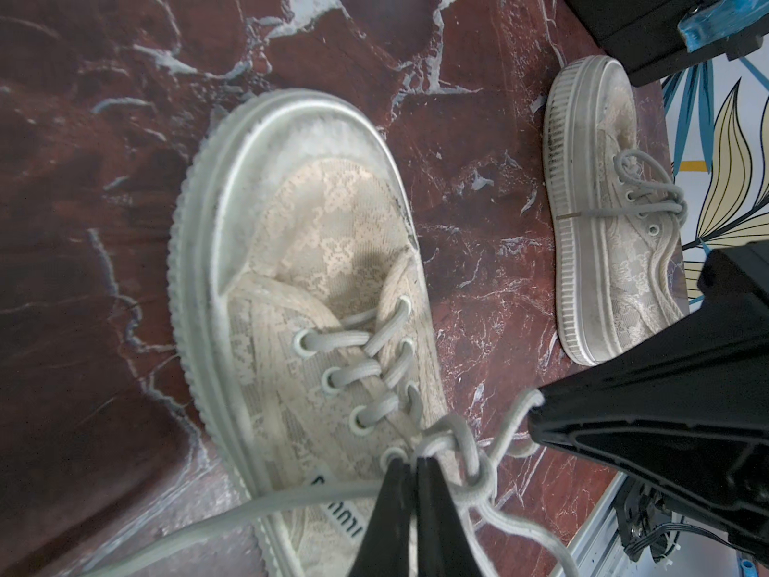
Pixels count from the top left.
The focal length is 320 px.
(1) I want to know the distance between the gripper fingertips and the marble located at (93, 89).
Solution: about 16 cm
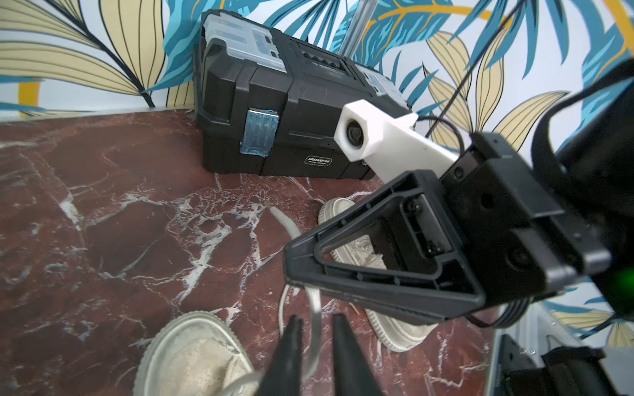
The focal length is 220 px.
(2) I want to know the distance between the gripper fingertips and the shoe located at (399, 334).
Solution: about 28 cm
